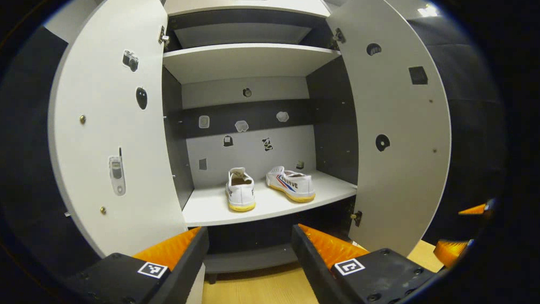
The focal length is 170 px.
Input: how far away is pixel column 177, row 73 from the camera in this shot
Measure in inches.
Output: Its depth is about 17.0 inches.
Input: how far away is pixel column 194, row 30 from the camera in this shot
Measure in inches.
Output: Its depth is about 15.2 inches.
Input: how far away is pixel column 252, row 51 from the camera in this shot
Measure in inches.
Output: Its depth is about 15.3 inches.
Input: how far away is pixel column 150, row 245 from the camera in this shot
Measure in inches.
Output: Its depth is about 6.1 inches.
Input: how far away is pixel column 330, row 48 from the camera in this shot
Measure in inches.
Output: Its depth is about 16.3 inches.
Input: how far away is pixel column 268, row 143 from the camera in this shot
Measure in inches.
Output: Its depth is about 24.1 inches.
